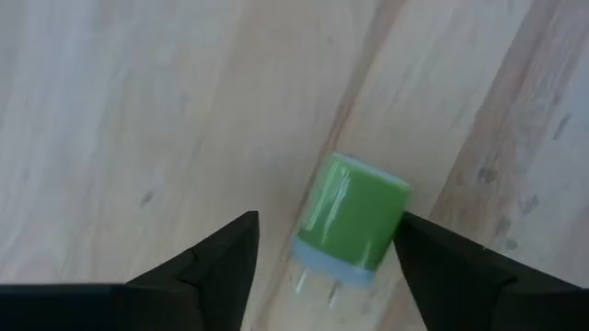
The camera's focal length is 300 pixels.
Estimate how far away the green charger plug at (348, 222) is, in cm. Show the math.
Physical span ≈ 3.6 cm
Opposite edges: (328, 274), (371, 166)
Span in the image = √((371 - 328)² + (274 - 166)²) = 116 px
Distance from the camera = focal length × physical span / span in the image = 300 × 3.6 / 116 = 9.3 cm
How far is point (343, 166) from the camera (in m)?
0.090
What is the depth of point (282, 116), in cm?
11.6
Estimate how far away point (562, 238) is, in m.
0.106
